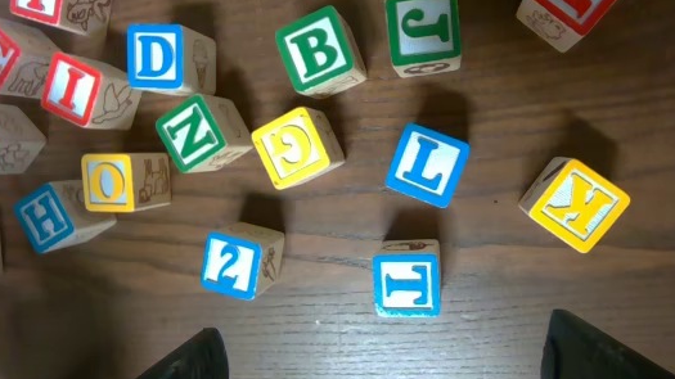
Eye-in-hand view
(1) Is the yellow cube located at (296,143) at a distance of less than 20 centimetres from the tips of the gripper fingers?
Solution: Yes
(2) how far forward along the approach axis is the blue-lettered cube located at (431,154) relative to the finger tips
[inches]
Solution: 4.0 inches
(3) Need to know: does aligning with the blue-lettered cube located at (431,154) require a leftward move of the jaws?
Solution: No
